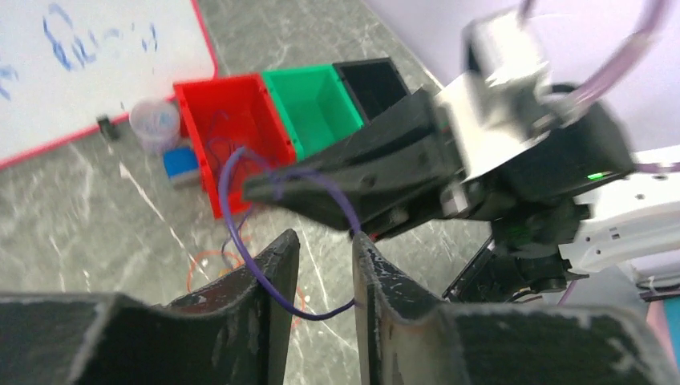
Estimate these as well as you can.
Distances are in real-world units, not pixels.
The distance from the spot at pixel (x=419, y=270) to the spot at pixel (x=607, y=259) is 24.0 cm.
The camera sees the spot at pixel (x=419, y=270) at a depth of 54.3 cm.
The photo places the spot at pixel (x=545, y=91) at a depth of 15.4 cm.
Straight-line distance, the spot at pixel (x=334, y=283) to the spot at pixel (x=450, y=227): 23.6 cm.
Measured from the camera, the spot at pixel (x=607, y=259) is 40.7 cm away.
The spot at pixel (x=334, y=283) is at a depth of 48.9 cm.
